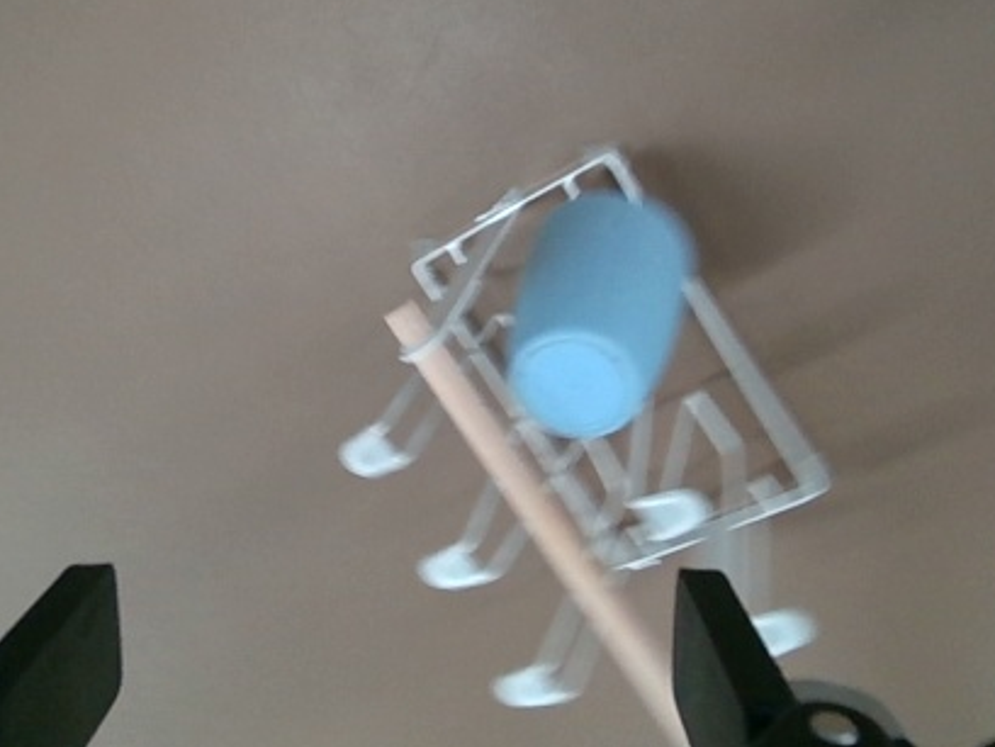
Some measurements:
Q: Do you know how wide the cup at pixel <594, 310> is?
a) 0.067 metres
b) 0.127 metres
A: a)
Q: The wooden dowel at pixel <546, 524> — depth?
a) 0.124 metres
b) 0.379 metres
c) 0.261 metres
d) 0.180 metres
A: b)
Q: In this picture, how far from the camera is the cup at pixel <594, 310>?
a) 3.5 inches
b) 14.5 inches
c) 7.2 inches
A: b)
